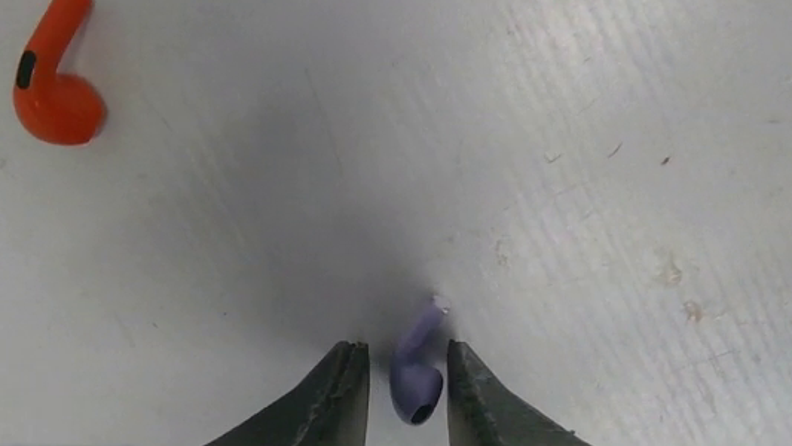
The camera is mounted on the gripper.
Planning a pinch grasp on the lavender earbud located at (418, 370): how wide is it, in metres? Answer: 0.012 m.
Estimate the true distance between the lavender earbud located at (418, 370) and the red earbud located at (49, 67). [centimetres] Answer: 10.6 cm.
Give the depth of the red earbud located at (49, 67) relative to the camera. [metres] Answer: 0.117 m.
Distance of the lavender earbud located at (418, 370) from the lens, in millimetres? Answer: 150 mm.
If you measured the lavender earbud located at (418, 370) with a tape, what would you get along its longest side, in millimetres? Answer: 29 mm.
